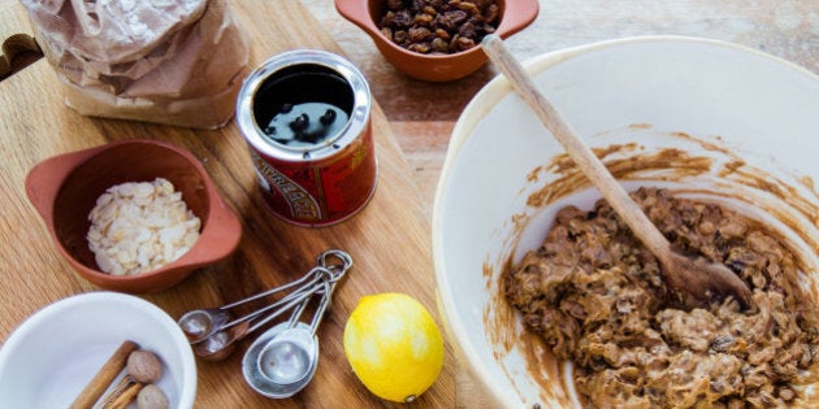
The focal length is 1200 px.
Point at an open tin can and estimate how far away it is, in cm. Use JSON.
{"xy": [310, 135], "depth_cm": 69.9}
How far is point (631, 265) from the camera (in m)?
0.70
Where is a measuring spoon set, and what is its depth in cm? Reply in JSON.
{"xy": [278, 342], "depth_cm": 69.9}
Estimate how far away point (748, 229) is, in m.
0.72
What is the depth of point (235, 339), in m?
0.70
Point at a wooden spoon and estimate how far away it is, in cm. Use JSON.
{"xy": [674, 264], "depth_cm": 68.2}
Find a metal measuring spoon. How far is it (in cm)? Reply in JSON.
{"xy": [221, 314], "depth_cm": 70.9}
